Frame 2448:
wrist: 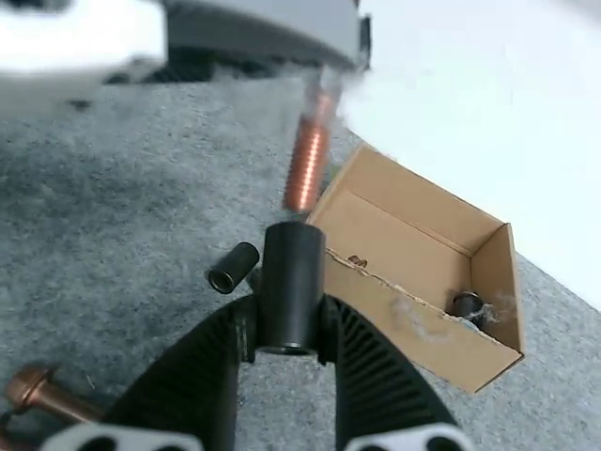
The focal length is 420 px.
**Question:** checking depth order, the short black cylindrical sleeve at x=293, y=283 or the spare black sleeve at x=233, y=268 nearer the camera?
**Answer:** the short black cylindrical sleeve

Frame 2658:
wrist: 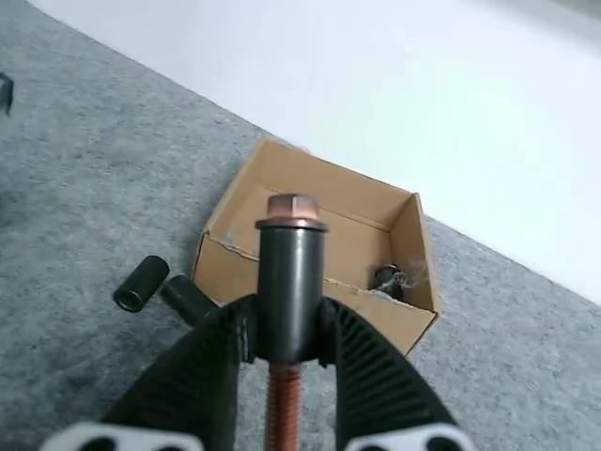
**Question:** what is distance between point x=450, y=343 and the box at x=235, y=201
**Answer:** ~7.5 inches

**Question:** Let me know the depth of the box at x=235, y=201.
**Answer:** ~12.2 inches

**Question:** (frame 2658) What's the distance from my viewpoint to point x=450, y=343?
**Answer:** ~12.4 inches

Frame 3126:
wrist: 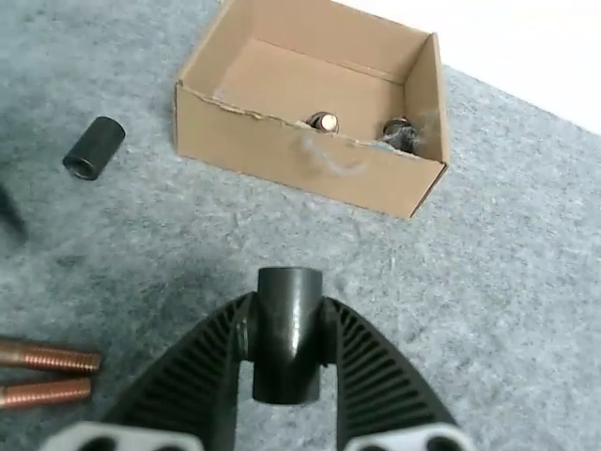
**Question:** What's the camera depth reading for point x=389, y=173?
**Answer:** ~9.3 inches

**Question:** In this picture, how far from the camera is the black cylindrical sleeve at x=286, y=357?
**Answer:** ~4.5 inches

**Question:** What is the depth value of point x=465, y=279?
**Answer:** ~9.8 inches

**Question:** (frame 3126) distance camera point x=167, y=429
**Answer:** ~3.0 inches

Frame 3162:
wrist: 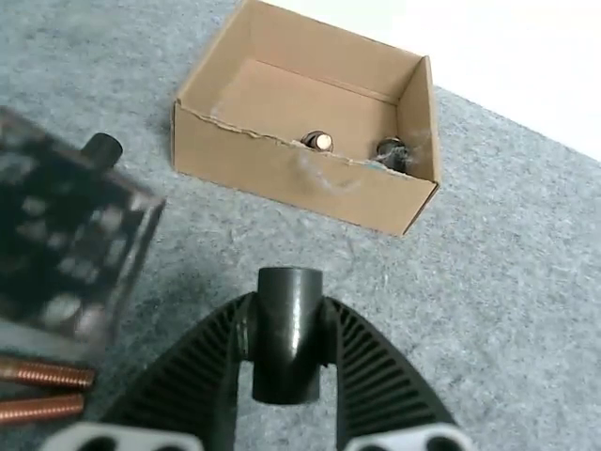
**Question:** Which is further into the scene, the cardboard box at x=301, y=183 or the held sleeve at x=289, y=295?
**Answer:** the cardboard box

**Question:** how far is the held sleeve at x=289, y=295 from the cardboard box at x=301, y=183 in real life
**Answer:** ~5.2 inches

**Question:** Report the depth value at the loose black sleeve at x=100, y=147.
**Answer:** ~9.2 inches

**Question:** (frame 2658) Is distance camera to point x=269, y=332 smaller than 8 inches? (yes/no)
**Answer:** yes

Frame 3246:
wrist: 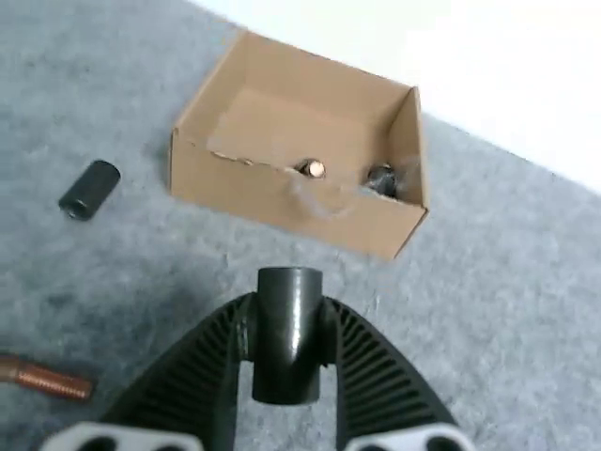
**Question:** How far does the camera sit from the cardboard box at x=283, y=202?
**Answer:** ~9.8 inches

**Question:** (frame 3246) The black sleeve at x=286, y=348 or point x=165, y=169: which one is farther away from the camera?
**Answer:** point x=165, y=169

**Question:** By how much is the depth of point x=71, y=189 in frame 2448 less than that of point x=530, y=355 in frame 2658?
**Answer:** 2.5 inches

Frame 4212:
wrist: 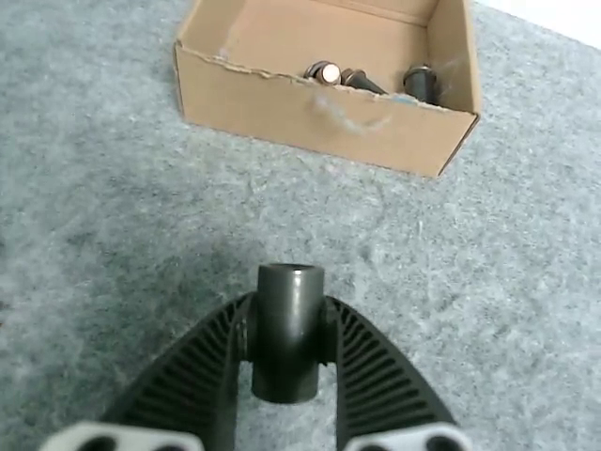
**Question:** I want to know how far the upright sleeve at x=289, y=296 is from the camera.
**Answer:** ~4.6 inches

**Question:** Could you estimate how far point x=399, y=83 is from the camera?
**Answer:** ~11.2 inches

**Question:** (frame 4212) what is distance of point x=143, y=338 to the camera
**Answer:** ~6.8 inches

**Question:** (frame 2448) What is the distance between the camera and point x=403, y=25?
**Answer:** ~17.3 inches

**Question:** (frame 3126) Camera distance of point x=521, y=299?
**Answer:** ~9.9 inches

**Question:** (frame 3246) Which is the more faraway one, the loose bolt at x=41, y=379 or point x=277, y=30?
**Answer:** point x=277, y=30

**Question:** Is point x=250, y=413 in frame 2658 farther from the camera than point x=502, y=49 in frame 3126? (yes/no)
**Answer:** no

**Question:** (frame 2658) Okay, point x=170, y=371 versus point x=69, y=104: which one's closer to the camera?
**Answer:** point x=170, y=371

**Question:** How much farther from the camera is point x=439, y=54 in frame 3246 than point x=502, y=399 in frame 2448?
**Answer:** 4.8 inches

